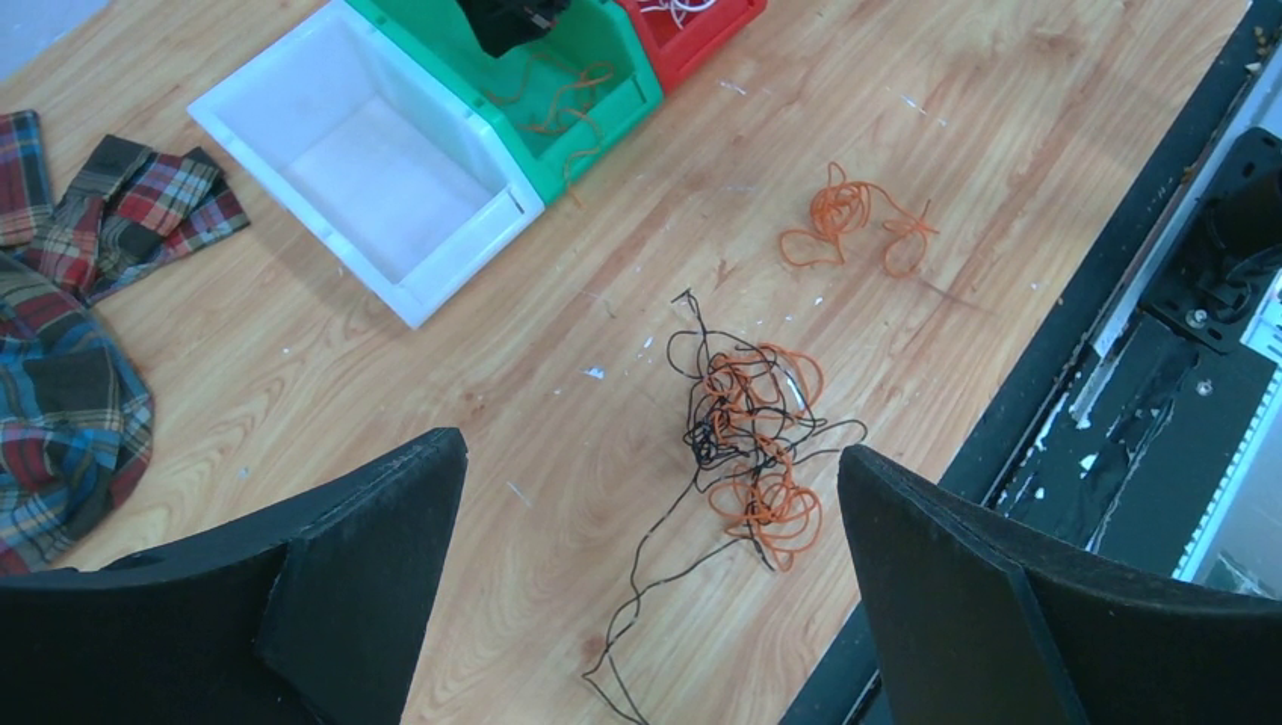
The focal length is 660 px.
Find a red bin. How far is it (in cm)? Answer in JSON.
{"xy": [682, 46], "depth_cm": 46.5}
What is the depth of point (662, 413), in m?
0.438
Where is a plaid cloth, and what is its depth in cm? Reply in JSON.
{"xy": [148, 207], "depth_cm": 43.9}
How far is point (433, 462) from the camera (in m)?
0.129
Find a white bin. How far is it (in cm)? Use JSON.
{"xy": [371, 151], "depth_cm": 47.4}
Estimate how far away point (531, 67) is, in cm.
49.9
